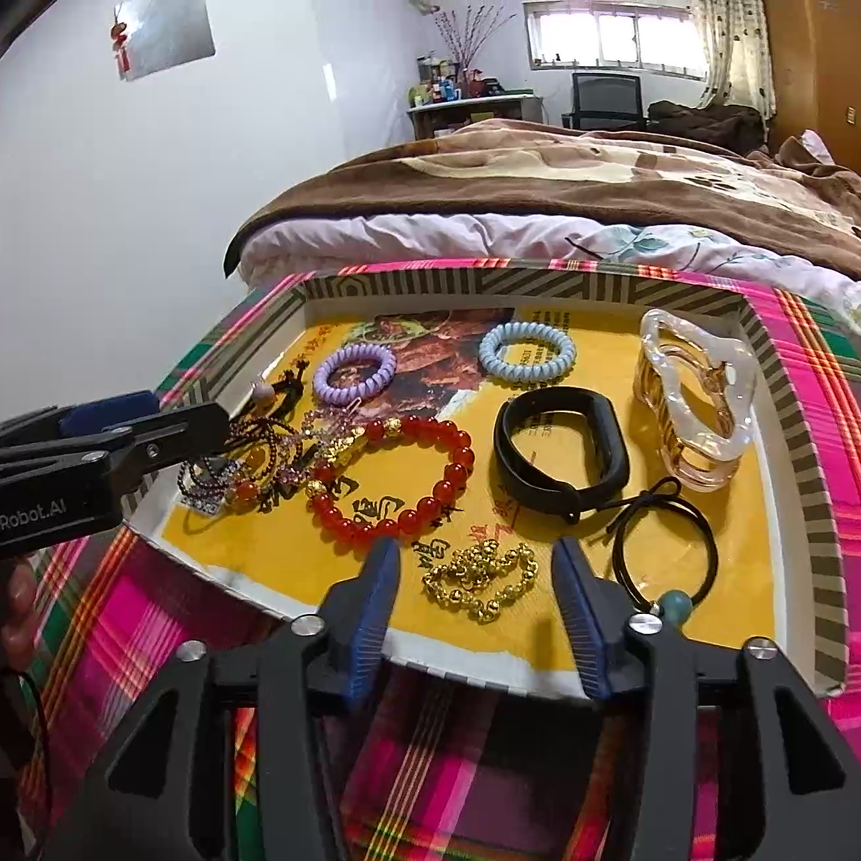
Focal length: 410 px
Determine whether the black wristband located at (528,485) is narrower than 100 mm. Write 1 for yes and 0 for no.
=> 1
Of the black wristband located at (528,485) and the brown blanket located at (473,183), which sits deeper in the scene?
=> The brown blanket
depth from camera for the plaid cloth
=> 102 mm
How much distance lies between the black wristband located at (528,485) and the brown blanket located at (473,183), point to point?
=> 765 mm
